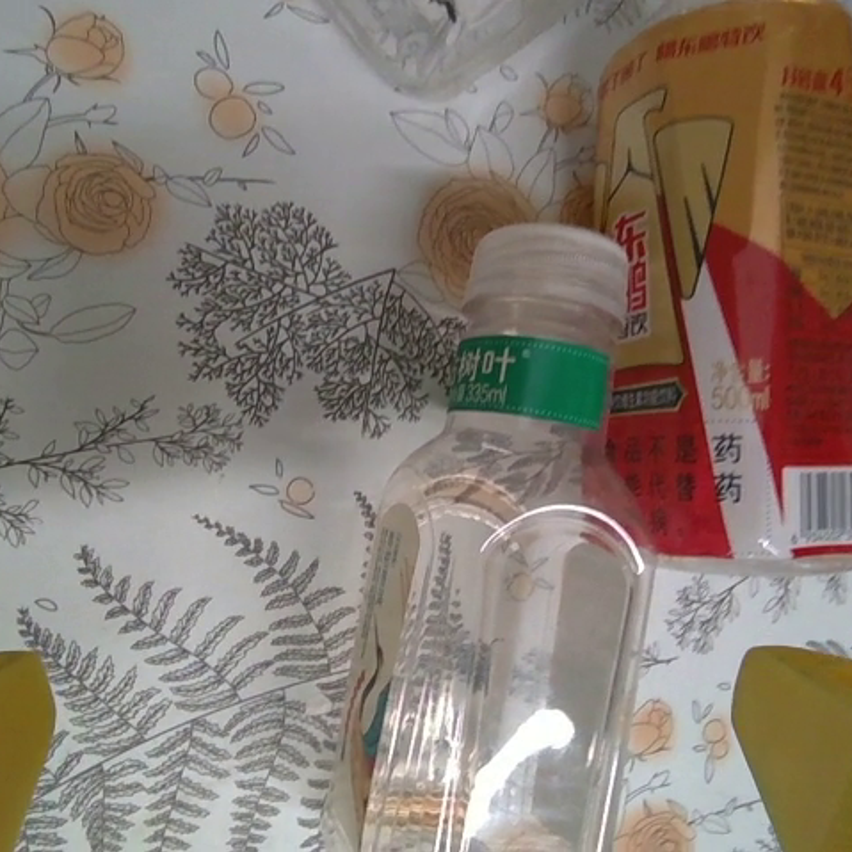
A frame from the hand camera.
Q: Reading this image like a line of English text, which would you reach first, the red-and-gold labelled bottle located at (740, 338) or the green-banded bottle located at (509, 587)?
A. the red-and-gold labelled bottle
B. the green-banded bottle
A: B
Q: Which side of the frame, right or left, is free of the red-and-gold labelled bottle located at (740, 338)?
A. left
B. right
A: A
